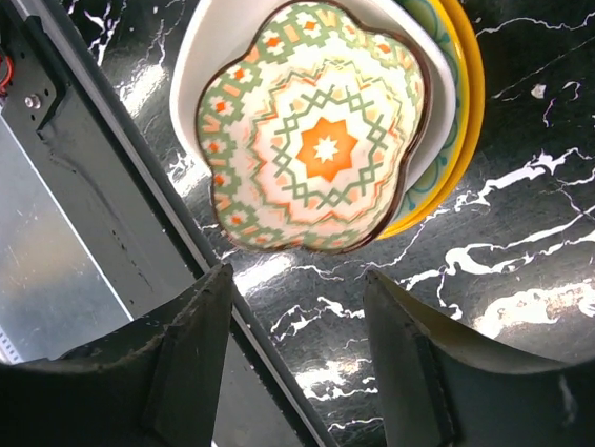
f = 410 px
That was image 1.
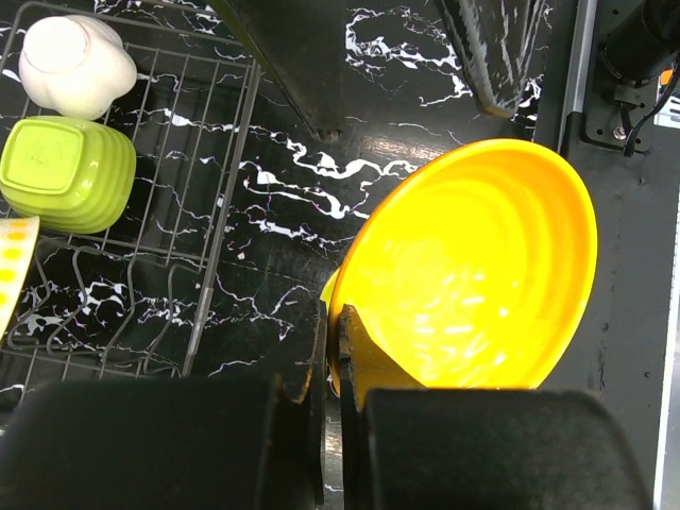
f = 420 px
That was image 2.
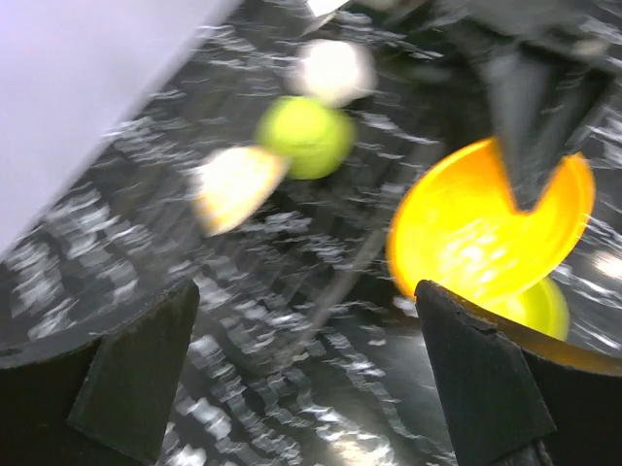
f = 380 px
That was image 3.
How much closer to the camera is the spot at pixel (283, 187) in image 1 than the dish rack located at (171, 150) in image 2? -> 8.8 in
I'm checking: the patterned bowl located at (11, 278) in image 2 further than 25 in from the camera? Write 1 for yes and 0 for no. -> 0
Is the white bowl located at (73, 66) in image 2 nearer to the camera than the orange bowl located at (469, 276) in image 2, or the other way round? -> the orange bowl
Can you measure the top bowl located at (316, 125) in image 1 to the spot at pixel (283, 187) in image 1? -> 1.2 in
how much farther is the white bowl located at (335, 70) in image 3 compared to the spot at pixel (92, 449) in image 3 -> 15.9 in
